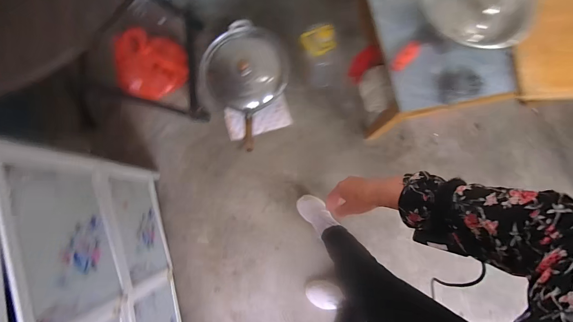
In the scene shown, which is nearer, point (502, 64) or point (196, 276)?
point (502, 64)

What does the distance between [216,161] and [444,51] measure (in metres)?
0.887

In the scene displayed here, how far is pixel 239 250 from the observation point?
43.30 inches

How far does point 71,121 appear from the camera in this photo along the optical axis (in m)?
1.022

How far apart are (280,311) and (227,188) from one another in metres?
0.522

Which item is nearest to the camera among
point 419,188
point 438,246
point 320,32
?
point 419,188

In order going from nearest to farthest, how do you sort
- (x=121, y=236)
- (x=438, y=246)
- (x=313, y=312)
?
1. (x=438, y=246)
2. (x=121, y=236)
3. (x=313, y=312)

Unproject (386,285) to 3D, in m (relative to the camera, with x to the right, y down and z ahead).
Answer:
(0.263, 0.329, 0.722)

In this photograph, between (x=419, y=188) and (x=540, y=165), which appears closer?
(x=419, y=188)

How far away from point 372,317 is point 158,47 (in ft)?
3.903

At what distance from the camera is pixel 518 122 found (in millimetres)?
1118

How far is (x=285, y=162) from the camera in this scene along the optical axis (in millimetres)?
1141

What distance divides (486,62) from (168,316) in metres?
1.207

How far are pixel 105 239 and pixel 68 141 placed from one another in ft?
1.817

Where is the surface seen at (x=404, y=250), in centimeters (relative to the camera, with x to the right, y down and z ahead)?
(45.9, 34.9, 106.7)

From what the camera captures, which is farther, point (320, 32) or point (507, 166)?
point (507, 166)

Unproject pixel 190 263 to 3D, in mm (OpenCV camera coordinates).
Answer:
(-382, 411, 1092)

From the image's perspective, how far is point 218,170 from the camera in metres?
1.146

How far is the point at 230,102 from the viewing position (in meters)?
1.125

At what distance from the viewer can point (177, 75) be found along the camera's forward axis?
44.03 inches

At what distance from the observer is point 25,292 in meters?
0.464

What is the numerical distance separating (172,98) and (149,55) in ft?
0.582

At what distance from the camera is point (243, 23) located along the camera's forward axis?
105.9 centimetres
